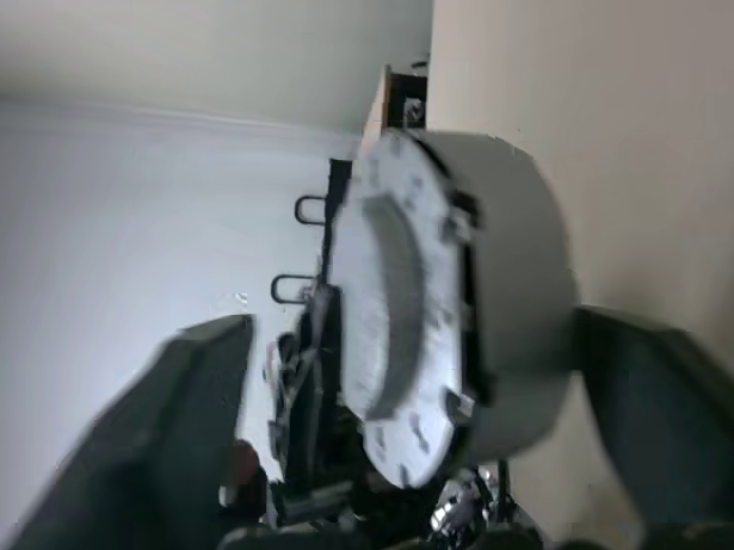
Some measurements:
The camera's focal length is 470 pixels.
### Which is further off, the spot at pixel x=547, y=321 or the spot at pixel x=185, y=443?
The spot at pixel x=547, y=321.

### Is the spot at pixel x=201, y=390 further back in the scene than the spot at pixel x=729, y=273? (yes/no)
No.

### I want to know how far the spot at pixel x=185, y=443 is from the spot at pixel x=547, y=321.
About 0.066 metres.

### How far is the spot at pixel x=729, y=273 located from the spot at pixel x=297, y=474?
About 0.168 metres.

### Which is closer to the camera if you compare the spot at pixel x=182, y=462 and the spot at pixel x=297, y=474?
The spot at pixel x=182, y=462.

